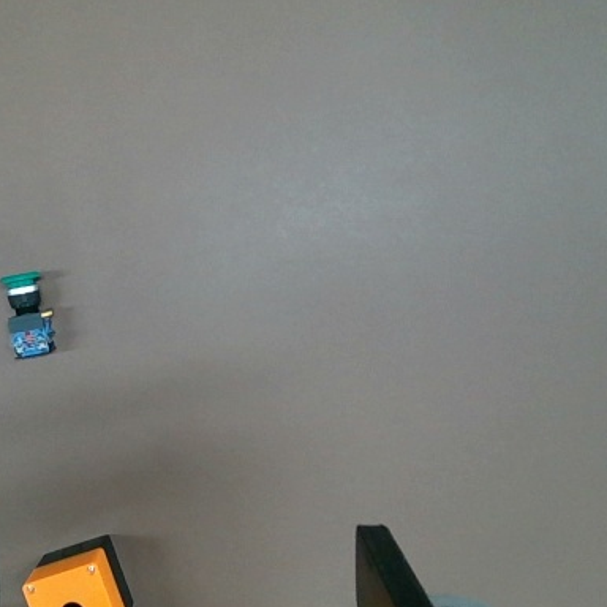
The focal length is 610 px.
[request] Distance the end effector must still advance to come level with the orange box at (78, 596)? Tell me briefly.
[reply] About 35.5 cm, forward only.
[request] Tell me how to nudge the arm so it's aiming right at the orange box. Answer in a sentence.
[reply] Jog 11.0 cm to the left and 23.3 cm down.
